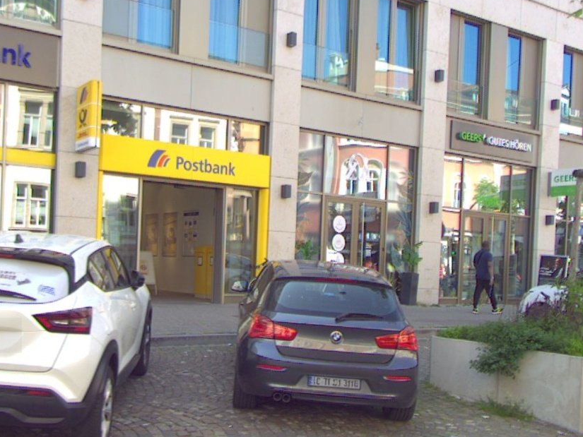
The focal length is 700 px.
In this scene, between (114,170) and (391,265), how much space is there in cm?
803

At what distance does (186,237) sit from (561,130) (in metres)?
12.3

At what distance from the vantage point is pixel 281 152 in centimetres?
1609

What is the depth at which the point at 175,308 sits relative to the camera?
12681 mm

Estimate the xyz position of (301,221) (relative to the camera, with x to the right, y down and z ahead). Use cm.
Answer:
(18, 7, 1671)

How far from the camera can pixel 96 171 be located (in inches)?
522

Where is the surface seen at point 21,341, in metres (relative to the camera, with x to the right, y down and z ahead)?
(-1.85, 0.80, 4.52)

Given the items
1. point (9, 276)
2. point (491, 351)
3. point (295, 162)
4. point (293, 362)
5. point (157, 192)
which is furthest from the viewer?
point (157, 192)

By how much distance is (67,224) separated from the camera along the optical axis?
12822mm

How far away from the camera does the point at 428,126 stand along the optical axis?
19139mm

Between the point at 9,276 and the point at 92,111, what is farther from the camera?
the point at 92,111

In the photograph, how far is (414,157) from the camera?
747 inches

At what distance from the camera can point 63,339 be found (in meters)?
4.63

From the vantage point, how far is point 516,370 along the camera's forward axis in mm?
7636

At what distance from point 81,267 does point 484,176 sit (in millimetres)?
56258

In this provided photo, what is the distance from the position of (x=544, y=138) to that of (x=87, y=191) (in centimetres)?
1473

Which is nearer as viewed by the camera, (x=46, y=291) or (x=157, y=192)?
(x=46, y=291)

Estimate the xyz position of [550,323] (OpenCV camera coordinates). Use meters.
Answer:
(2.79, 1.12, 8.03)

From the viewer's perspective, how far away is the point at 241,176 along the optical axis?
15.4m

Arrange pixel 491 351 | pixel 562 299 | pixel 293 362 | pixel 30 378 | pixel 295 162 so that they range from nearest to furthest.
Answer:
1. pixel 30 378
2. pixel 293 362
3. pixel 491 351
4. pixel 562 299
5. pixel 295 162

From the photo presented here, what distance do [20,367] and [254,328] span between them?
2348 mm

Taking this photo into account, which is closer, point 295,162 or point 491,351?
point 491,351

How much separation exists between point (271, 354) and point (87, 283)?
179cm
